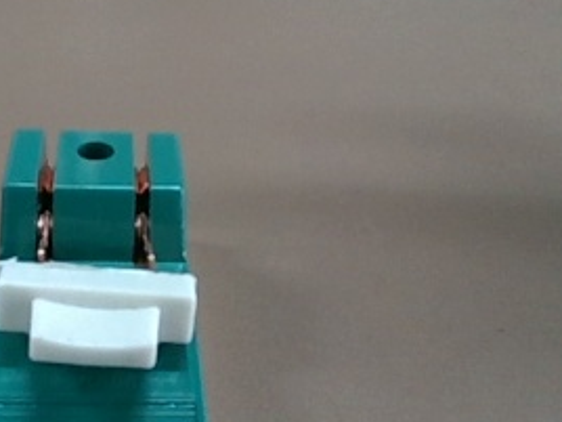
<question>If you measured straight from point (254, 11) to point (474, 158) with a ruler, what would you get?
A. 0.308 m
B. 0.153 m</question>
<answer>B</answer>
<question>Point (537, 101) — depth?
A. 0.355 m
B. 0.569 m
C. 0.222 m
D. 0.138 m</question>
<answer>A</answer>
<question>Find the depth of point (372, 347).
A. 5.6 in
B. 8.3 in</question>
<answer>B</answer>
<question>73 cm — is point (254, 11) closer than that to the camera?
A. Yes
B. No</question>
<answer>A</answer>
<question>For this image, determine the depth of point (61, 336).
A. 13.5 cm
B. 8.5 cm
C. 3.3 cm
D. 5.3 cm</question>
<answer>A</answer>
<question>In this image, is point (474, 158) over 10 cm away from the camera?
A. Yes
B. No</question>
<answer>A</answer>
